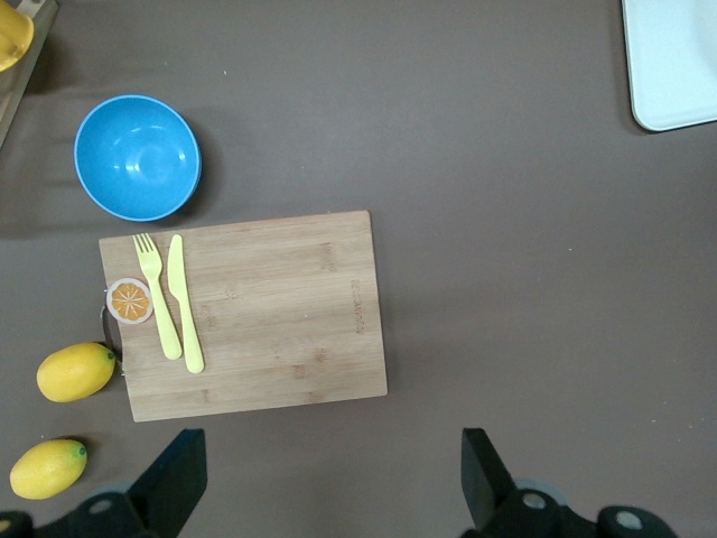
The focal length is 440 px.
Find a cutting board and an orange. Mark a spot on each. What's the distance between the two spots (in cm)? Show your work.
Cutting board: at (285, 290), depth: about 53.7 cm
Orange: at (128, 294), depth: about 52.9 cm
Gap across the image: about 19.1 cm
Depth gap = 53.7 - 52.9 = 0.8 cm
Distance = sqrt(gap across the image^2 + depth gap^2) = sqrt(19.1^2 + 0.8^2) = 19.1 cm
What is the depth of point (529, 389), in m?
0.578
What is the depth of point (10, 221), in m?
0.528
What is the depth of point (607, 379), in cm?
58.0
